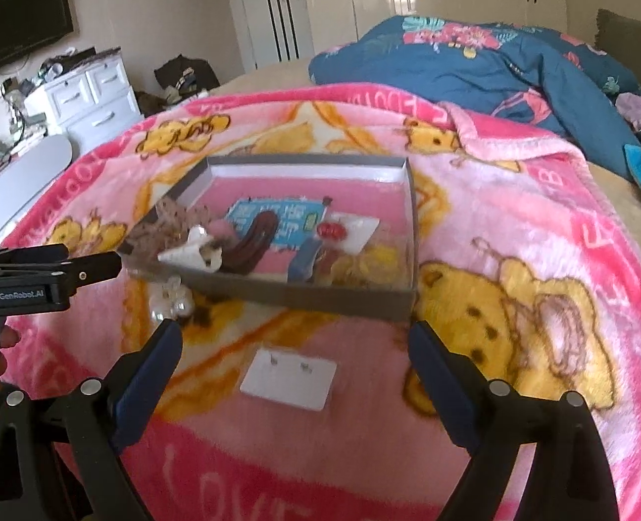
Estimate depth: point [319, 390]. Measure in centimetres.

19.9 centimetres.

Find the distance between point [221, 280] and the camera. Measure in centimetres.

25.2 centimetres.

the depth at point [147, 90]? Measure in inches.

68.5 inches.

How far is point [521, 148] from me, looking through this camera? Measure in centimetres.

40.3 centimetres.

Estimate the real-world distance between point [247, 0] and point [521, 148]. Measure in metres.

3.457 metres.

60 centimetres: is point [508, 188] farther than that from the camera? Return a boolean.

False

